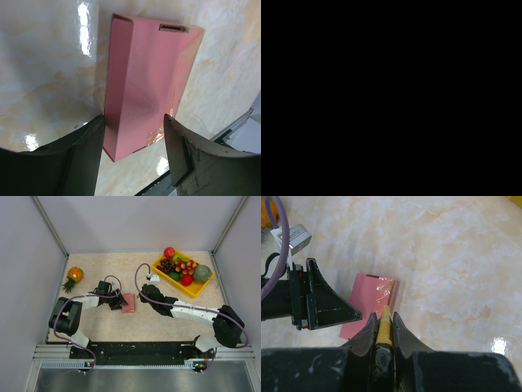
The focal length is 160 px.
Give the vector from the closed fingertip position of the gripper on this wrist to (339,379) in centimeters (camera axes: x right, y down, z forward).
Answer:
(-0.8, -0.1, -11.4)

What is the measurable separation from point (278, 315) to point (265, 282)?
48 mm

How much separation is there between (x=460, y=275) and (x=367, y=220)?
0.24m

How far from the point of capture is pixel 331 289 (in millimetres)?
242

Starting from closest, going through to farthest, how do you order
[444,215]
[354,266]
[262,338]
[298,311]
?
[298,311] < [444,215] < [354,266] < [262,338]

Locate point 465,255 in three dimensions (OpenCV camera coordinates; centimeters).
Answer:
(12.9, -6.9, 27.9)

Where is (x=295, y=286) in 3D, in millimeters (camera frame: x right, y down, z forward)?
(-131, -12, 218)

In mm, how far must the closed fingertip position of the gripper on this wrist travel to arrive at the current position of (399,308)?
151

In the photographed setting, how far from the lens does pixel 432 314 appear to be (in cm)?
27.8

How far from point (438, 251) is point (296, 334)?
35.4 cm

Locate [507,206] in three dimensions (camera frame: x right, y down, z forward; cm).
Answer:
(20.0, -15.3, 27.2)

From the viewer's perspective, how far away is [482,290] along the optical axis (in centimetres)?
26.0

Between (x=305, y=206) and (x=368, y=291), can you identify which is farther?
(x=305, y=206)

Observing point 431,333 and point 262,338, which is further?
point 262,338

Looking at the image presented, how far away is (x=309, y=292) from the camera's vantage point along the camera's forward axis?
222mm

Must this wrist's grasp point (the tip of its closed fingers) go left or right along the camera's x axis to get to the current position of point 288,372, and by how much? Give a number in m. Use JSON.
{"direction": "left", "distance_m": 0.017}

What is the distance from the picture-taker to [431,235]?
0.30 metres

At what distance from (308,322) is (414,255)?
21.6 cm

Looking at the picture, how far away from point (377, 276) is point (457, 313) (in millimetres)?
154

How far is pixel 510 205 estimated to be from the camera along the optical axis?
0.27m

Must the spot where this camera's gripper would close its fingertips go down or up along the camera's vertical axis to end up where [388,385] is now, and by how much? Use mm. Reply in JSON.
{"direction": "down", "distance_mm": 24}

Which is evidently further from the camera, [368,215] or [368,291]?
[368,215]

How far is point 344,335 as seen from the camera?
11.64 inches

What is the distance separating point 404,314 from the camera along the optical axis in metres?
0.29

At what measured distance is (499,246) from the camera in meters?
0.27

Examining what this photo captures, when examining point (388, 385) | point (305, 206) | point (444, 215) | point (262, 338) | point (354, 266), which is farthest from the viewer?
point (305, 206)

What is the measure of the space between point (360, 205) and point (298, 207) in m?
0.20
